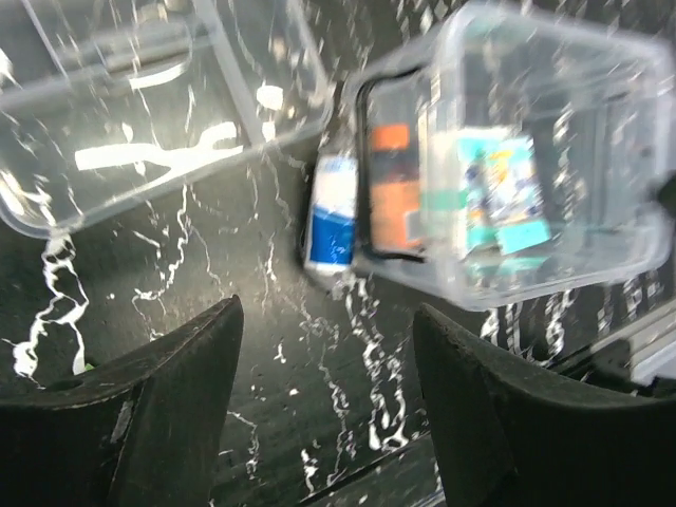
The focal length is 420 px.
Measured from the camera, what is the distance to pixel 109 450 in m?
0.061

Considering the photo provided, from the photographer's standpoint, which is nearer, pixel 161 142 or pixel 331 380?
pixel 161 142

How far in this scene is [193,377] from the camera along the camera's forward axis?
98 millimetres

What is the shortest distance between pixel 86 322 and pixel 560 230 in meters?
0.390

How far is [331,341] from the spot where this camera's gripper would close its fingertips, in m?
0.192

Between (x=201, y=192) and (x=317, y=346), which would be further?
(x=317, y=346)

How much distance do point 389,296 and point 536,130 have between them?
218 millimetres

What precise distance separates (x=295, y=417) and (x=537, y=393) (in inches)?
11.30

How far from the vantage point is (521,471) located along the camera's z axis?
2.52 inches

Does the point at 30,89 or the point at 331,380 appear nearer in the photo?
the point at 30,89

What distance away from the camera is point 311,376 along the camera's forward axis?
329 millimetres

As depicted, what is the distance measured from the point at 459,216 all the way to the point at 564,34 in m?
0.138

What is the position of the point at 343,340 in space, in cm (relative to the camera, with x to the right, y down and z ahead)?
(1.1, 6.9, 34.0)

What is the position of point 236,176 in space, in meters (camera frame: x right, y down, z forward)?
(-0.065, -0.054, 0.283)

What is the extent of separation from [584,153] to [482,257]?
0.133 meters

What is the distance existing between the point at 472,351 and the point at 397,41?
0.306 m

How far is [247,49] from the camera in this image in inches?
10.88

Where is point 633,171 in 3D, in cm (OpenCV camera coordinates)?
(24.0, -6.7, 32.5)

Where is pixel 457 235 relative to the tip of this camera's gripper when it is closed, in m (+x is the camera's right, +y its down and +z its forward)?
(0.070, -0.030, 0.071)

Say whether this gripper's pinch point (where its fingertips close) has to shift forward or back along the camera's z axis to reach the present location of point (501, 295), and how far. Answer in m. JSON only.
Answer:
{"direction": "forward", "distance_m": 0.092}

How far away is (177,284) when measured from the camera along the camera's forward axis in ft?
0.898

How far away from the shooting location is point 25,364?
0.239m

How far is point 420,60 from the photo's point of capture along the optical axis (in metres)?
0.227

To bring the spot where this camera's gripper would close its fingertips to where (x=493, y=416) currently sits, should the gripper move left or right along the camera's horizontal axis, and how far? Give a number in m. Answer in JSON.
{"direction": "right", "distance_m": 0.031}

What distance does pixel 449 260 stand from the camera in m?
0.223

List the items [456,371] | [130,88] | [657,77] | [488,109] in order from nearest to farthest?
1. [456,371]
2. [130,88]
3. [657,77]
4. [488,109]

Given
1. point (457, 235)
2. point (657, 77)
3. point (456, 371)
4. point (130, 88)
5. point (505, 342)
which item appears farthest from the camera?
point (505, 342)
